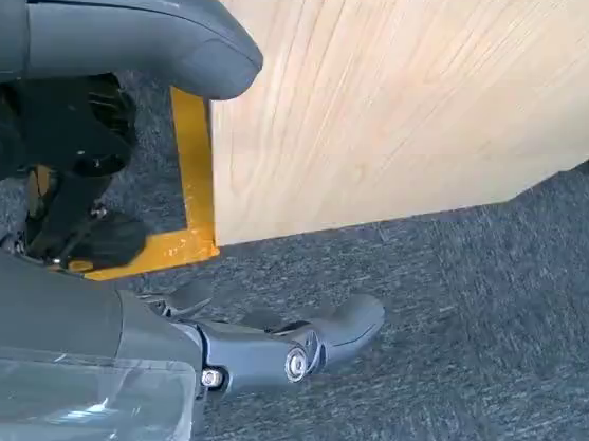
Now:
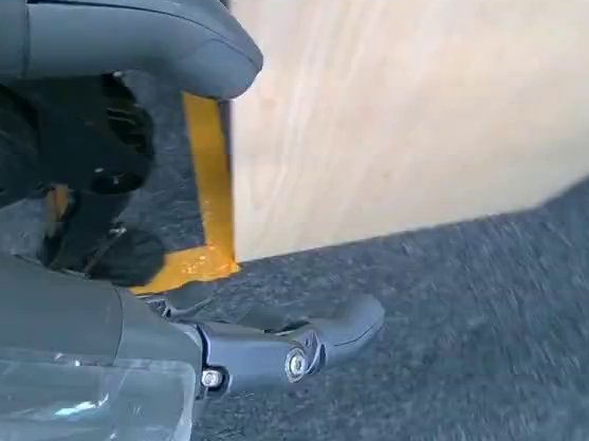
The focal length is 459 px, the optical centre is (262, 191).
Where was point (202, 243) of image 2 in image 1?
[184, 227]
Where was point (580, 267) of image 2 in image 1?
[547, 259]
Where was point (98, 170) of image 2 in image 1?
[80, 153]
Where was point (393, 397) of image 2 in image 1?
[366, 379]
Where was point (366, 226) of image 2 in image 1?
[343, 215]
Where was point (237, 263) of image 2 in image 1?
[217, 247]
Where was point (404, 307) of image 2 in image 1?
[379, 293]
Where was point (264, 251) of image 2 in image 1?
[244, 236]
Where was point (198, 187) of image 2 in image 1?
[181, 171]
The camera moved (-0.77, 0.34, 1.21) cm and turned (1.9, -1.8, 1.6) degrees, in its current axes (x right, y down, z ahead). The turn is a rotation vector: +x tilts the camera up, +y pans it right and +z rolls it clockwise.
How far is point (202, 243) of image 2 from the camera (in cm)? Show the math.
In image 1: (184, 227)
Lens distortion: small
Corrected for the turn = (184, 227) rotated by (-1.9, 1.8, -1.6) degrees = (200, 244)
Disparity in x = 200 - 202 = -2 px, too small to triangulate
Estimated depth ≈ 77.6 cm
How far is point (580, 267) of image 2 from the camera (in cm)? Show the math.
In image 1: (547, 259)
Lens distortion: small
Corrected for the turn = (547, 259) rotated by (-1.9, 1.8, -1.6) degrees = (571, 268)
Disparity in x = 571 - 580 = -9 px, too small to triangulate
Estimated depth ≈ 76.1 cm
